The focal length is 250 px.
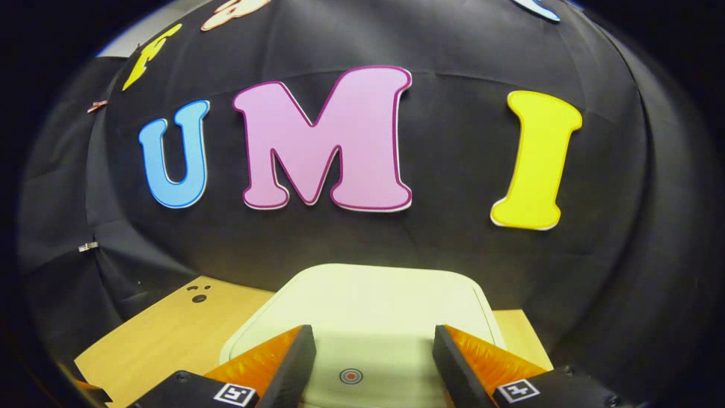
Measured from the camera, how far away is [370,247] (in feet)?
1.56

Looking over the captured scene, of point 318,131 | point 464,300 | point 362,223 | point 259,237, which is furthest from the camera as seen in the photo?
point 259,237

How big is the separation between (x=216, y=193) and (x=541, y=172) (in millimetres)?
688

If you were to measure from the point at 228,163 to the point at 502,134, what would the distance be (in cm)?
54.2

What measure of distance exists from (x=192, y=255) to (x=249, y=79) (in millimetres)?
638

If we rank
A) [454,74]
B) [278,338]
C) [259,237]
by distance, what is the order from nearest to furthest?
[278,338] → [454,74] → [259,237]

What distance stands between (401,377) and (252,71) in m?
0.58

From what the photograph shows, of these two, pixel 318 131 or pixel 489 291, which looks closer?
pixel 318 131

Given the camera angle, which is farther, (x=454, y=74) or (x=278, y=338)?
(x=454, y=74)

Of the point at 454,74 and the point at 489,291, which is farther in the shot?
the point at 489,291

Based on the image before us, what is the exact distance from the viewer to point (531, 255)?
39.9 cm

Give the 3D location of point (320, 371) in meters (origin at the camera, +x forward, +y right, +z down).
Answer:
(0.111, -0.028, 0.115)

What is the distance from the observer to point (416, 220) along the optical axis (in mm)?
431

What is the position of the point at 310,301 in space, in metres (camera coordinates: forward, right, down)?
(0.199, -0.049, 0.100)

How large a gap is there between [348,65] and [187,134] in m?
0.41

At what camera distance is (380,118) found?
378mm

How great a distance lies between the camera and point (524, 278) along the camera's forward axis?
0.42m

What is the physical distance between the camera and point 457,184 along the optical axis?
1.287 ft

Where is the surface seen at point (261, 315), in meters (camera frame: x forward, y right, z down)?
(0.172, -0.089, 0.106)

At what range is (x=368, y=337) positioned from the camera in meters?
0.15

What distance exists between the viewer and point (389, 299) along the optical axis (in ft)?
0.66

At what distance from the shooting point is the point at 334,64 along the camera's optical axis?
0.36 m

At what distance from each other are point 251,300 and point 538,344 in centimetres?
78.8
